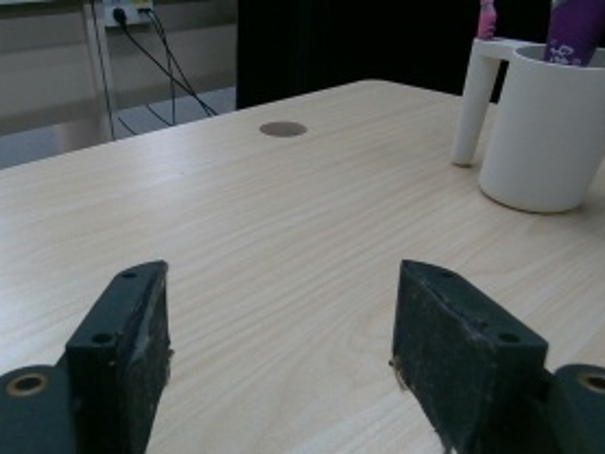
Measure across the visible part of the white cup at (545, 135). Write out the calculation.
Real size ≈ 9.3 cm
Opposite edges: (532, 209), (559, 65)
Apparent size = √((559 - 532)² + (209 - 65)²) = 147 px
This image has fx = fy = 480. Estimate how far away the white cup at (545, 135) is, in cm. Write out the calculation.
Depth = focal length · real size / apparent size = 480 · 9.3 / 147 = 30.4 cm
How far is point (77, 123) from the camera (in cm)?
174.3
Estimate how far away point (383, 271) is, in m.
0.273
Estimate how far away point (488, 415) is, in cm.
7.3
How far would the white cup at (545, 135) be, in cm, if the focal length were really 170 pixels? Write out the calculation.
Depth = focal length · real size / apparent size = 170 · 9.3 / 147 = 10.8 cm
